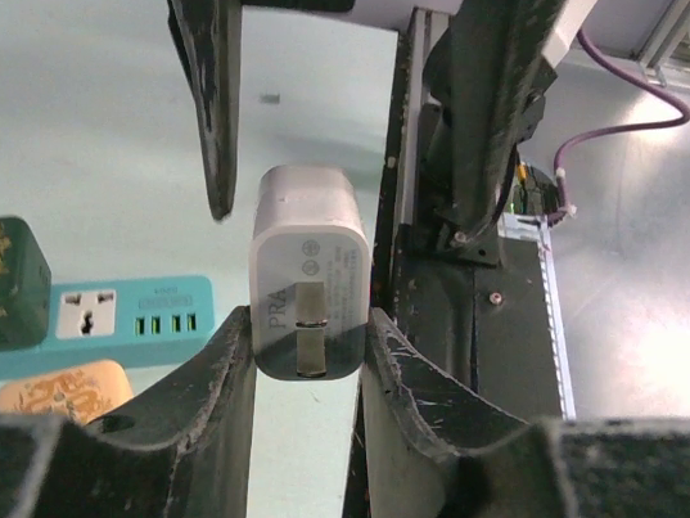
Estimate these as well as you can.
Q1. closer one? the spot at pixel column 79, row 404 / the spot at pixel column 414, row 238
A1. spot at pixel column 79, row 404

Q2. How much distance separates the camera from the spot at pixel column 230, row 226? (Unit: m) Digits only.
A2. 0.435

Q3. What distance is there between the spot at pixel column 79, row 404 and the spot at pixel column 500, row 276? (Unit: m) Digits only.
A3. 0.317

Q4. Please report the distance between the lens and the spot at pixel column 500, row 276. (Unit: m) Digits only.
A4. 0.441

